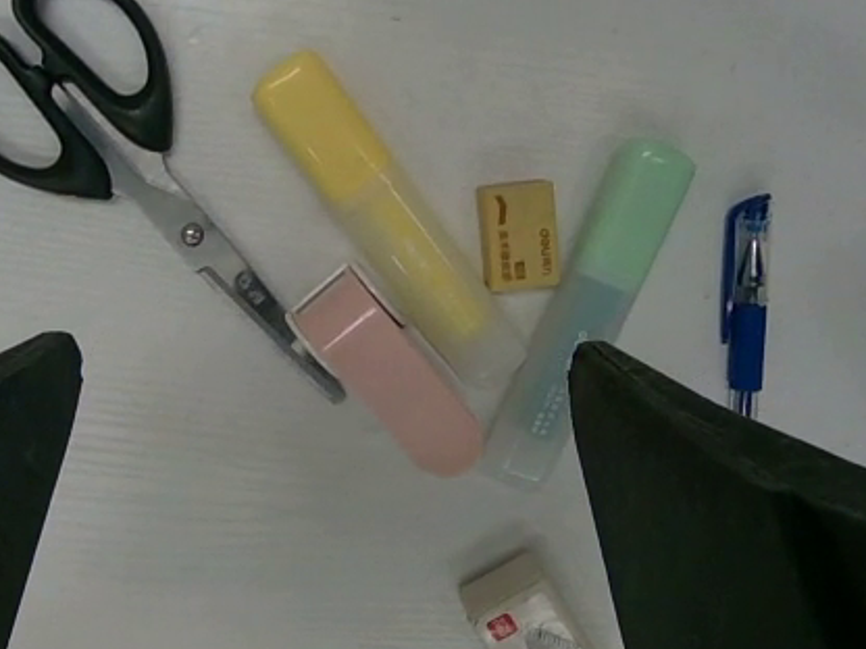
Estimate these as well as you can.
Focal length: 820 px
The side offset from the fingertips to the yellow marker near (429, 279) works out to 0.03 meters right.
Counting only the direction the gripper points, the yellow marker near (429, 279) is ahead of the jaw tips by 0.07 meters.
